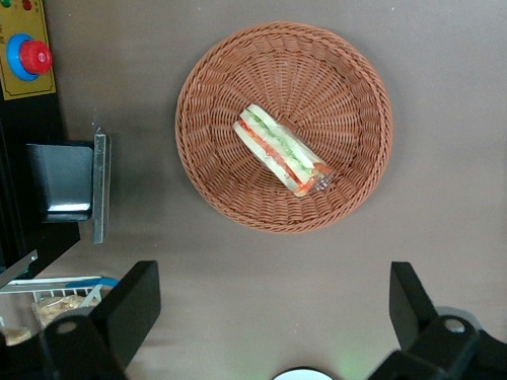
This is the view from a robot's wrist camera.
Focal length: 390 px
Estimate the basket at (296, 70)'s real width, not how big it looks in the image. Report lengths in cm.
Just about 29.1 cm.
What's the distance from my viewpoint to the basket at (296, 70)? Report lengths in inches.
Estimated at 21.5 in.
